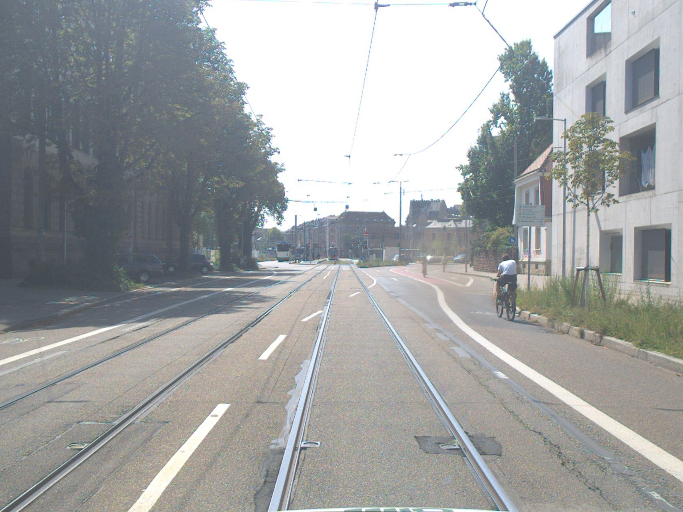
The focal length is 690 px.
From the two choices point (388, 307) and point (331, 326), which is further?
point (388, 307)

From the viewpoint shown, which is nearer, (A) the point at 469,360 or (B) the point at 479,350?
(A) the point at 469,360

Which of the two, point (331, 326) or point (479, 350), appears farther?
point (331, 326)

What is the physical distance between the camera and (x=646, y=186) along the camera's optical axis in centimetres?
2972

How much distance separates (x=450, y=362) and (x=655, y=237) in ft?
65.3

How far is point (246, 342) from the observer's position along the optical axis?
11.8 m

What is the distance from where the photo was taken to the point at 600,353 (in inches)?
458

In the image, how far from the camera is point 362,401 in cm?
732

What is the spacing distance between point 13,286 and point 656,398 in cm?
2627

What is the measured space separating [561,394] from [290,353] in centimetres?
440

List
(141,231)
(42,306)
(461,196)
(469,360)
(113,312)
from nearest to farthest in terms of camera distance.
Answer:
(469,360) < (113,312) < (42,306) < (141,231) < (461,196)

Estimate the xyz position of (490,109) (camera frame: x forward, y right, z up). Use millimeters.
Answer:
(77595, 16878, 15872)

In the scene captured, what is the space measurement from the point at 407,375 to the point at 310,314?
910 centimetres

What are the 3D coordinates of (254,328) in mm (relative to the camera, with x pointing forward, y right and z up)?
(14491, -1810, -1442)

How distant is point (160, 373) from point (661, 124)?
22.7 metres

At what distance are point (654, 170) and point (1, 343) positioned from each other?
2405cm

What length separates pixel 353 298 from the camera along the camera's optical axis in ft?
79.1

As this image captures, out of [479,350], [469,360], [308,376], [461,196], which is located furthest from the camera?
[461,196]

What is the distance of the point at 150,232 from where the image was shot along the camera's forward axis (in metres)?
58.5

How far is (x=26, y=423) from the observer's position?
6.44 meters

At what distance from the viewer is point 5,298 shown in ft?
75.0

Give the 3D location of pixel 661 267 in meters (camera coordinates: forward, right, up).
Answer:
(26.11, 12.26, -0.42)

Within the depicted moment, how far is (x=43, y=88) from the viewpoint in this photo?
98.2ft
